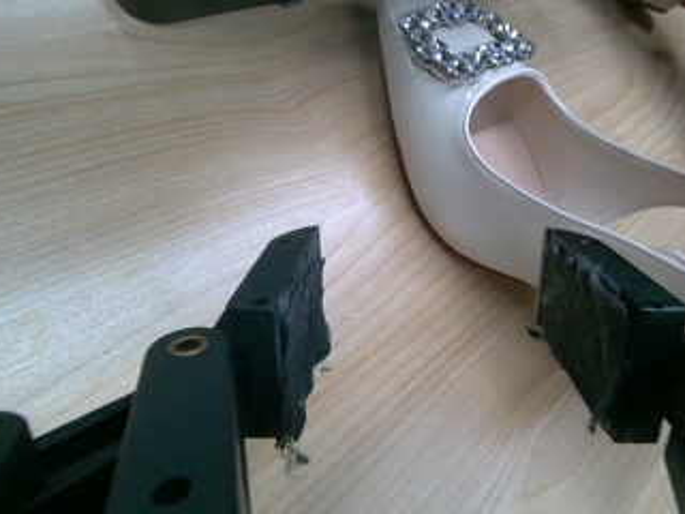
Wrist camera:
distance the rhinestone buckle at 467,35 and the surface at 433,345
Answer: 13 centimeters.
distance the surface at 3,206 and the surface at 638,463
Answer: 26 centimeters.
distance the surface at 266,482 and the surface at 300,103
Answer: 14 centimeters.
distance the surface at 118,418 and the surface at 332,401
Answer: 10 centimeters.
